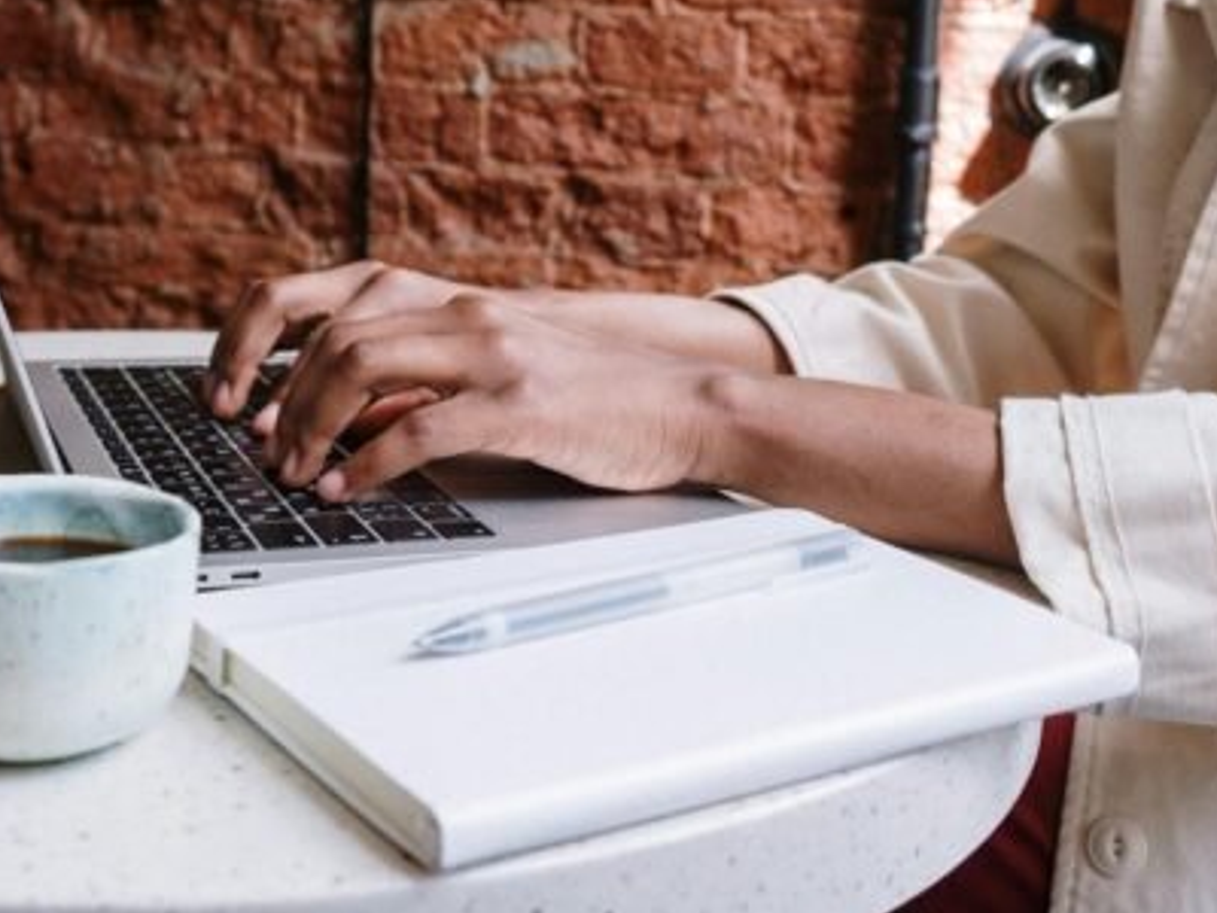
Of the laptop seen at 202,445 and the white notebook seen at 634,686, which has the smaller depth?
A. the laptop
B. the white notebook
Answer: B. the white notebook
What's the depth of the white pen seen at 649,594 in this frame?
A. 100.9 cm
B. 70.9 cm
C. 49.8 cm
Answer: B. 70.9 cm
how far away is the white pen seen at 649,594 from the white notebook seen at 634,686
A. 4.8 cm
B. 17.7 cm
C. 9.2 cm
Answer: A. 4.8 cm
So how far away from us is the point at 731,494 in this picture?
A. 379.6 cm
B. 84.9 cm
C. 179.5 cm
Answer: B. 84.9 cm
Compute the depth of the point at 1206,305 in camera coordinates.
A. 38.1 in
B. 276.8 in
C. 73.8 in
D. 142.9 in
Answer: A. 38.1 in
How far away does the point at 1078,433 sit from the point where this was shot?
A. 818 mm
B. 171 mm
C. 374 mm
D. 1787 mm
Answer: A. 818 mm
